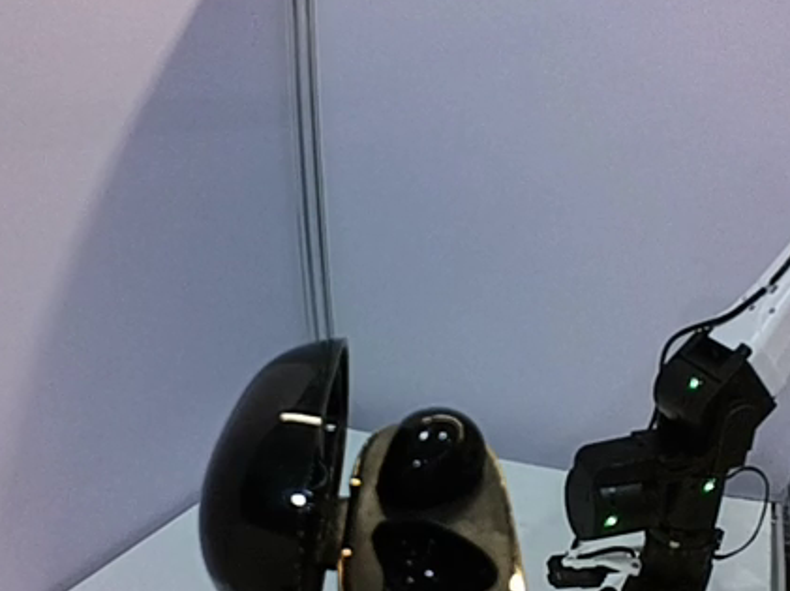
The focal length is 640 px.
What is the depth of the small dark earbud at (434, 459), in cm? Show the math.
Actual size ≈ 1.5 cm
Edge pixels: (383, 459), (485, 459)
Size in the image = 485 − 383 = 102 px
Distance = focal length × actual size / size in the image = 640 × 1.5 / 102 = 9.4 cm
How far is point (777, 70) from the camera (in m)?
0.64
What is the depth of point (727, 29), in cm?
65.0
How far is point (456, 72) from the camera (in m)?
0.82
